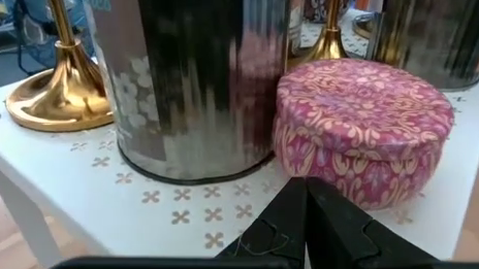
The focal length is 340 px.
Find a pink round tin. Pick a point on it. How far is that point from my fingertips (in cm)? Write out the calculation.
Where the fingertips would meet: pixel (302, 191), depth ~ 11.0 cm
Pink round tin: pixel (363, 130), depth ~ 10.5 cm
Ahead = object depth - fingertip depth = 10.5 - 11.0 = -0.5 cm
Right of the fingertips ~ 1.9 cm
Down from the fingertips ~ -2.0 cm
Straight-line distance = sqrt(ahead**2 + right**2 + down**2) = sqrt((-0.5)**2 + 1.9**2 + (-2.0)**2) = 2.8 cm
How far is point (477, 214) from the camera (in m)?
0.332
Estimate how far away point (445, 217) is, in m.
0.126
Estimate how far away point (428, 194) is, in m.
0.136
